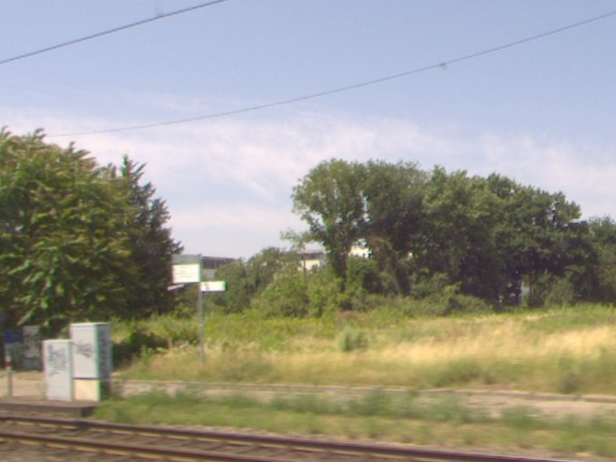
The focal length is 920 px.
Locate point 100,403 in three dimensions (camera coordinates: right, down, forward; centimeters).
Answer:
(-362, 298, 1725)

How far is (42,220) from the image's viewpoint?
34110mm

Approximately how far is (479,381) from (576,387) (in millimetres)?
2743

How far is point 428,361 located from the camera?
73.3 ft

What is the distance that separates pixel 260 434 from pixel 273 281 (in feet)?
219

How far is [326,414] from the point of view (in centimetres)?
1447

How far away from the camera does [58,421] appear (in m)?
16.4

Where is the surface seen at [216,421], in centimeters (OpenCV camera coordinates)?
(-142, 294, 1516)

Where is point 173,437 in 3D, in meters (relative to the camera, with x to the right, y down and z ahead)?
(-1.97, 2.98, 14.25)

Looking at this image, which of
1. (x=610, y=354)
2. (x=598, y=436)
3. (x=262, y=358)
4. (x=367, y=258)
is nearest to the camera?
(x=598, y=436)

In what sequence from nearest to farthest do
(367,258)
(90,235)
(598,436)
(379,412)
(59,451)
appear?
1. (598,436)
2. (59,451)
3. (379,412)
4. (90,235)
5. (367,258)

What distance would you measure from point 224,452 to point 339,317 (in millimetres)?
47607

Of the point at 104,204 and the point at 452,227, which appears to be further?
the point at 452,227

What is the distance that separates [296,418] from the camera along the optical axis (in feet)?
46.9

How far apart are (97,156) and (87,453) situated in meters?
25.2

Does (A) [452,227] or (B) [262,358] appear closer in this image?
(B) [262,358]

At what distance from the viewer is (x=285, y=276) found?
79.7 metres

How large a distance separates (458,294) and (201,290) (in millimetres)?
47681

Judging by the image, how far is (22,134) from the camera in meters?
35.4

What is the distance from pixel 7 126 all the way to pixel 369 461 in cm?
2710

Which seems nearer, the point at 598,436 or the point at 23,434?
the point at 598,436

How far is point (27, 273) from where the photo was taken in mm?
35615

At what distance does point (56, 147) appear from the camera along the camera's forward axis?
35961 millimetres
